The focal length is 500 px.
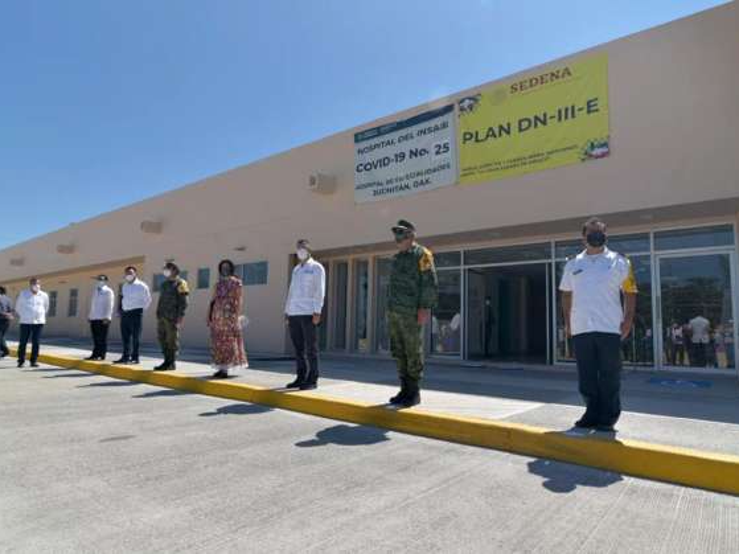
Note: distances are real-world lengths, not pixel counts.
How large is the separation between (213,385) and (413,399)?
9.10ft

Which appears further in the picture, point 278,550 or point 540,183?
point 540,183

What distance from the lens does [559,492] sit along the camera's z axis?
2836mm

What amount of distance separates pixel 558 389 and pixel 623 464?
3.38 metres

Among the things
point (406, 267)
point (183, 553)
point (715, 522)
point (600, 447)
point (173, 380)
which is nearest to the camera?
point (183, 553)

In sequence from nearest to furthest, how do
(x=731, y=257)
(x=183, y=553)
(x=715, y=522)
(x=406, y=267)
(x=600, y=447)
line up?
(x=183, y=553) < (x=715, y=522) < (x=600, y=447) < (x=406, y=267) < (x=731, y=257)

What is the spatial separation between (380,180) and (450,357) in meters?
4.36

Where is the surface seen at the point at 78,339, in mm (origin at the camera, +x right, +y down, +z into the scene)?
(-12118, 2579, 20441)

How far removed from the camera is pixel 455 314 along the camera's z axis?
1151 centimetres

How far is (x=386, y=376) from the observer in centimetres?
784

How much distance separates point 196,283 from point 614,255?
14313mm

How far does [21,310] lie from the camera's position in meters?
8.83

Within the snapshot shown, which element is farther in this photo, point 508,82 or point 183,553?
point 508,82

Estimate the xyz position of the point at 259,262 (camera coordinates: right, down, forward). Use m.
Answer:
(-3.11, -0.42, 13.99)

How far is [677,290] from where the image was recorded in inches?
342

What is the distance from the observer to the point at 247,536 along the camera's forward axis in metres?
2.18

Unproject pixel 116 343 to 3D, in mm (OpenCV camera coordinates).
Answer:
(-9441, 2462, 18368)

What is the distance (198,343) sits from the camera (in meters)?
15.5

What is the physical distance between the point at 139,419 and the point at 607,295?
4.13m

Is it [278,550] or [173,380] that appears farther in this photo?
[173,380]

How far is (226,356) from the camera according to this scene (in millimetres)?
6908

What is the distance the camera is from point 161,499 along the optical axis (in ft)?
8.52

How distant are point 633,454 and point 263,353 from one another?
10.8 metres
